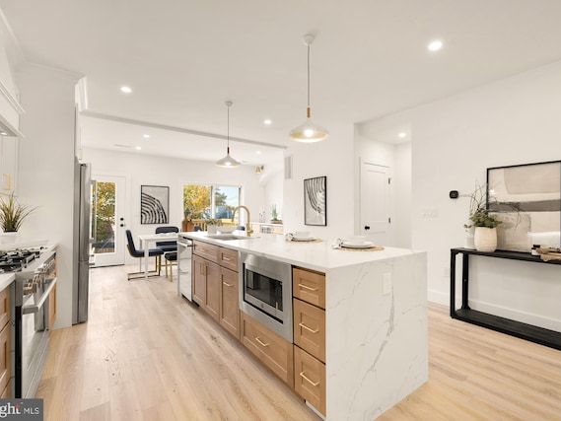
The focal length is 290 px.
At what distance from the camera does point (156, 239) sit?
5.05m

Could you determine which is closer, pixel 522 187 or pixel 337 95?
pixel 522 187

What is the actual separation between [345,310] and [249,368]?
3.56 ft

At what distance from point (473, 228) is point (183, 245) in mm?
3490

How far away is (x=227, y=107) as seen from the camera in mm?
4105

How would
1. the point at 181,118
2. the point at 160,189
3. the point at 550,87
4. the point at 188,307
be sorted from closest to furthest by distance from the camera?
the point at 550,87
the point at 188,307
the point at 181,118
the point at 160,189

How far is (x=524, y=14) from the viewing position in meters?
2.04

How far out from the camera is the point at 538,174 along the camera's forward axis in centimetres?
275

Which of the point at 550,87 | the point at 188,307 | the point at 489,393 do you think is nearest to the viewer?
the point at 489,393

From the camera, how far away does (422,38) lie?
2390 millimetres

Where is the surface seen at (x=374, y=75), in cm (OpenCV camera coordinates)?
(102, -146, 306)

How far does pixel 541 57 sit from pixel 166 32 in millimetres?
3396

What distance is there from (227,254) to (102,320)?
1751 mm

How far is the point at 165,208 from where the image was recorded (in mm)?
7202

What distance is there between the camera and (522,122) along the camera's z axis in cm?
289

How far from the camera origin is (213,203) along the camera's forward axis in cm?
808

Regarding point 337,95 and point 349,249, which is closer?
point 349,249

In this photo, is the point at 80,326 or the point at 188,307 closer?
the point at 80,326

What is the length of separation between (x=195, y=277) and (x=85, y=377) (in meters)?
1.48

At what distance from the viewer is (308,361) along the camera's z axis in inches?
64.0

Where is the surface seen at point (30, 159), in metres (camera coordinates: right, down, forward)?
(-2.48, -0.51, 2.95)

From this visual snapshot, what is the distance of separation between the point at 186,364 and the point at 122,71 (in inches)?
115

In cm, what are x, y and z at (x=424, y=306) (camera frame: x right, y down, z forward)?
(100, 67, 196)
